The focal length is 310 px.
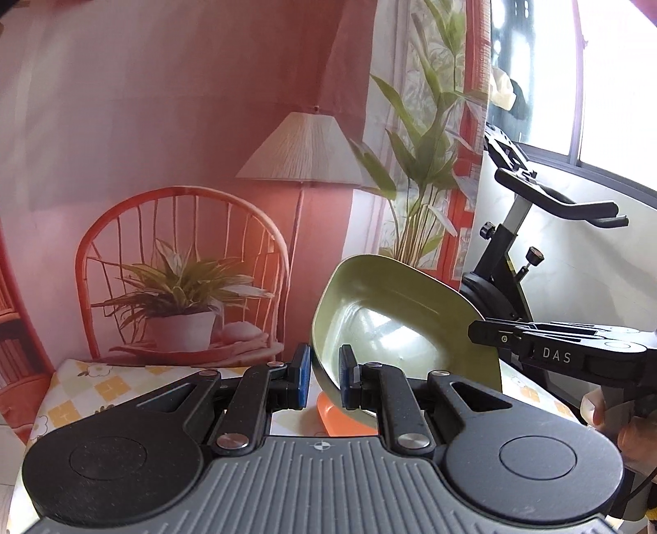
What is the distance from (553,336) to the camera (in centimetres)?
14.7

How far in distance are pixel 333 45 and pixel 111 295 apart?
0.592m

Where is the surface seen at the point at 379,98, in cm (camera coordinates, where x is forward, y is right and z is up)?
(51.1, 10.9, 34.2)

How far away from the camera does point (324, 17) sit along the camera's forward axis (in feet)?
1.286

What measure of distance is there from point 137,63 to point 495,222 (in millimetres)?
1215

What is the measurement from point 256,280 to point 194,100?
13.75 inches

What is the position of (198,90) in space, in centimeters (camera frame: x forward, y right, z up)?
(37.2, -18.5, 27.9)

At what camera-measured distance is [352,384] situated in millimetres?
105

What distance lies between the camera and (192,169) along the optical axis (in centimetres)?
42.7

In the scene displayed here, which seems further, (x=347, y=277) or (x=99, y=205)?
(x=99, y=205)

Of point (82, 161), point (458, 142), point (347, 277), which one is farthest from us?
point (458, 142)

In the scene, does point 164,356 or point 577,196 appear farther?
point 577,196

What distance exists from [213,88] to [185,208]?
19.6 cm

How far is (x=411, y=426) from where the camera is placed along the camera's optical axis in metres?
0.064

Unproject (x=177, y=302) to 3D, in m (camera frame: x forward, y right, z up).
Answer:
(0.536, -0.274, -0.048)

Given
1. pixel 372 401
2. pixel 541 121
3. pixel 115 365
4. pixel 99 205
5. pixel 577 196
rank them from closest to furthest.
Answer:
pixel 372 401, pixel 99 205, pixel 115 365, pixel 577 196, pixel 541 121

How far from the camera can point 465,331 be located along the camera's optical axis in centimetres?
23.0

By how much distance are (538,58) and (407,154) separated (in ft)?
3.701

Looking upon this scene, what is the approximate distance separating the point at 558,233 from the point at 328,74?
0.935 m

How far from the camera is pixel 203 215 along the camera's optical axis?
1.550ft

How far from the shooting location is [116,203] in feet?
1.278

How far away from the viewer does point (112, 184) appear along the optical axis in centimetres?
37.2
